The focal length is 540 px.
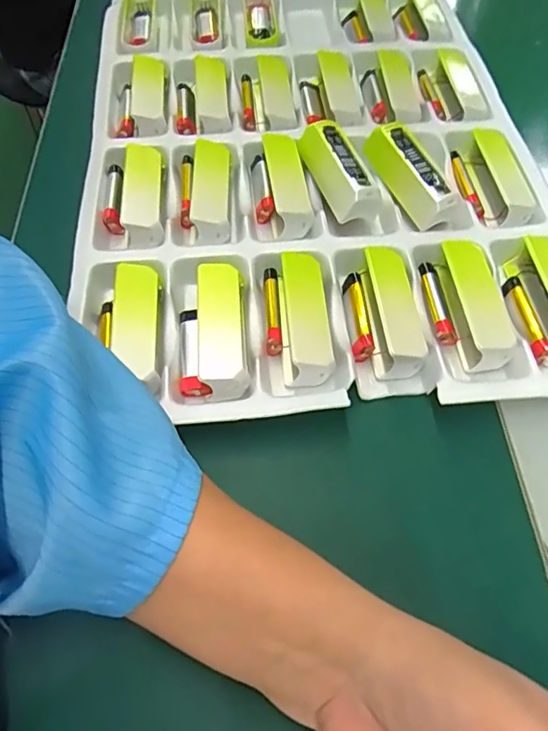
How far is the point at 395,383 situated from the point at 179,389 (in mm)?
122

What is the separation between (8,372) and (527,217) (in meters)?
0.328

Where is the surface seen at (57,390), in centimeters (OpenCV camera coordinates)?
(-8.1, 0.9, 20.0)

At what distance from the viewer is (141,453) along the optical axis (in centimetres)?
22.2

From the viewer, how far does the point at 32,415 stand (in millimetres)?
204

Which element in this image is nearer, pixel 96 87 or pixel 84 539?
pixel 84 539

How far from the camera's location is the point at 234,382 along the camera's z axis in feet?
0.940

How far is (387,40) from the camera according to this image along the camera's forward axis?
1.519 feet

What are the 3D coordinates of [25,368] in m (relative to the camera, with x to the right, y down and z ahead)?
(-0.092, 0.001, 0.199)

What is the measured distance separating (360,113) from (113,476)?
1.085 feet

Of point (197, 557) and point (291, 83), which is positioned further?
point (291, 83)

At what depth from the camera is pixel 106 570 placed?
0.202 metres

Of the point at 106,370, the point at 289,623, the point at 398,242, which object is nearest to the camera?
the point at 289,623

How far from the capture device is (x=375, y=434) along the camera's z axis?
29.7 cm

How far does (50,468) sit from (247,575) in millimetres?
83

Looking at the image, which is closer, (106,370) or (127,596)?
(127,596)

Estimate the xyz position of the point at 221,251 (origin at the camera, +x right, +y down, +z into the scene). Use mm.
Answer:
(-33, -71, 334)

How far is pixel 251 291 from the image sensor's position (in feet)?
1.056

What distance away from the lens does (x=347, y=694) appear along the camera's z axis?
0.189 metres

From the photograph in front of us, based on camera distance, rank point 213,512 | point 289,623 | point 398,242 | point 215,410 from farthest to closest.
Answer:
point 398,242, point 215,410, point 213,512, point 289,623

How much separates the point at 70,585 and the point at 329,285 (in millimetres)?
211

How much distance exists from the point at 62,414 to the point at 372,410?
0.550 feet

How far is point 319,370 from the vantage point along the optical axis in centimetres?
29.6
